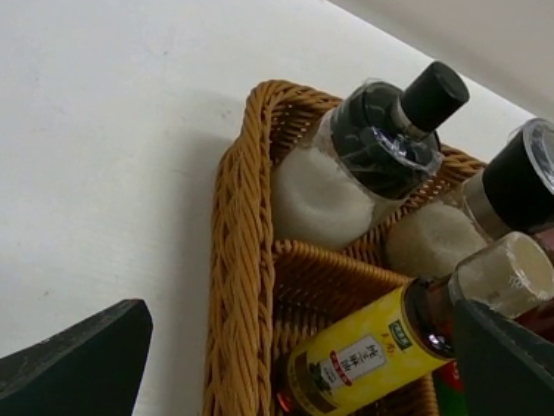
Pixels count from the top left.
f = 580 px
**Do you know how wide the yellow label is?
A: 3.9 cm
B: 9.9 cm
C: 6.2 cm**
A

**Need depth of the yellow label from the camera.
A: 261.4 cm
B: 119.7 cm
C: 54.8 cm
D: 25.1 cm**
D

